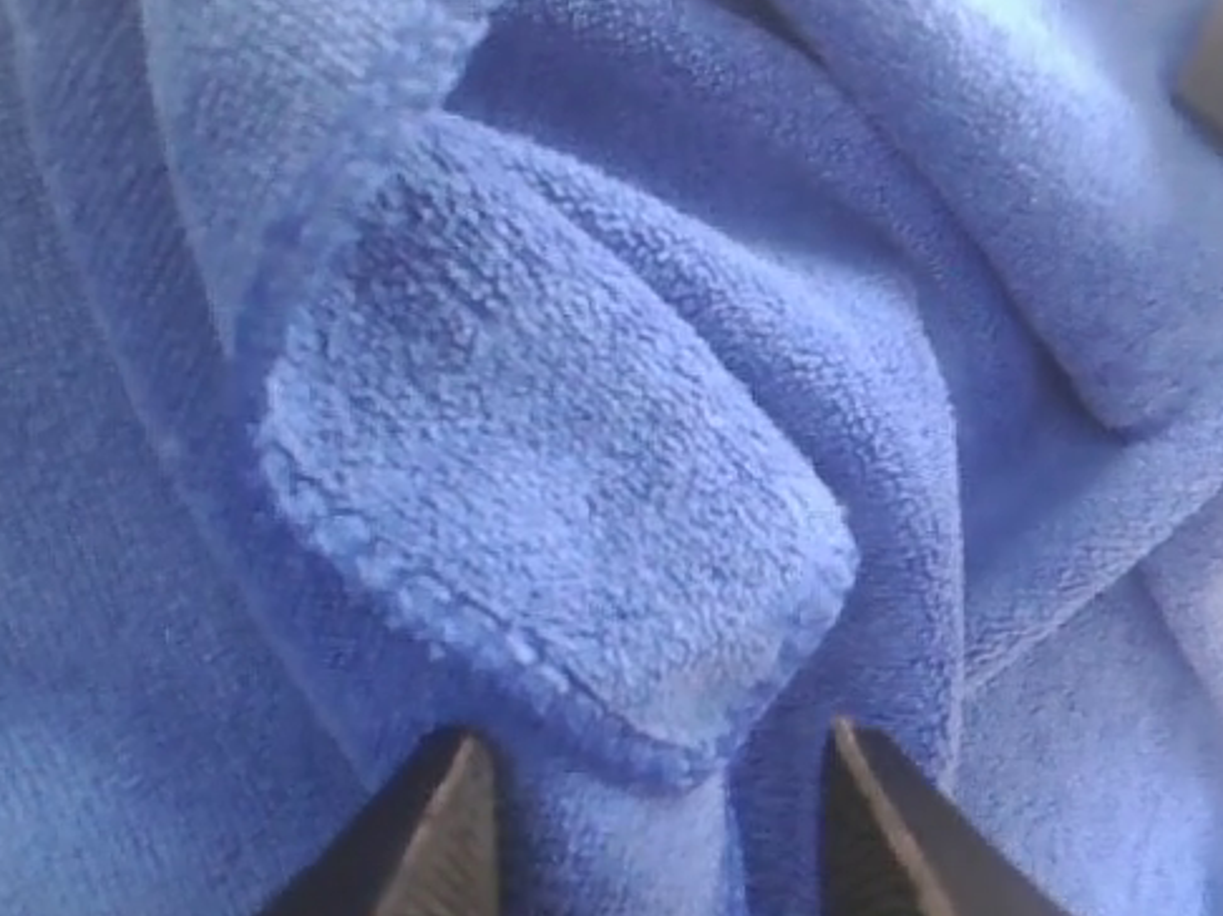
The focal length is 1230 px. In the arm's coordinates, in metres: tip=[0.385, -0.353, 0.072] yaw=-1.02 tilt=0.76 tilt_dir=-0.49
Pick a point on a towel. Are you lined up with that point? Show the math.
Towel: pixel (630, 356)
Going straight down, the gripper lands at: (656, 817)
Offset right in the image ≈ -0.002 m
Offset up in the image ≈ 0.045 m
Image right, in the arm's axes = (cos(yaw), sin(yaw)) = (cos(-1.02), sin(-1.02)) = (0.523, -0.852)
Image up, in the arm's axes = (-sin(yaw), cos(yaw)) = (0.852, 0.523)
Move = offset right × image right + offset up × image up = -0.002 × (0.523, -0.852) + 0.045 × (0.852, 0.523) = (0.037, 0.025) m
Goal = tip + move = (0.385, -0.353) + (0.037, 0.025) = (0.422, -0.328) m
Distance to move = √(0.037² + 0.025²) = 0.045 m
Lined up (within 0.02 m)? 0.045 ≥ 0.02, so no
